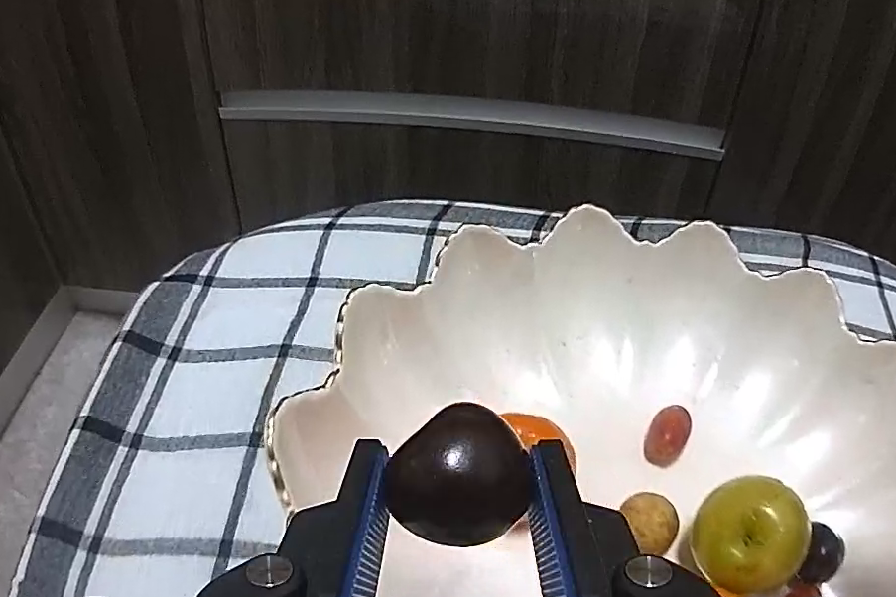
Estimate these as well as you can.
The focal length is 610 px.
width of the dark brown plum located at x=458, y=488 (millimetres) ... 27
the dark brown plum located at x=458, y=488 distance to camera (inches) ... 4
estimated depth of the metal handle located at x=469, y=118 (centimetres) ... 64
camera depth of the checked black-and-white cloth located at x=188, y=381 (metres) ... 0.28
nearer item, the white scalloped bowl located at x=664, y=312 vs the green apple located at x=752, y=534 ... green apple
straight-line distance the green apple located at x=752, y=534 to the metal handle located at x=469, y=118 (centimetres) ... 54
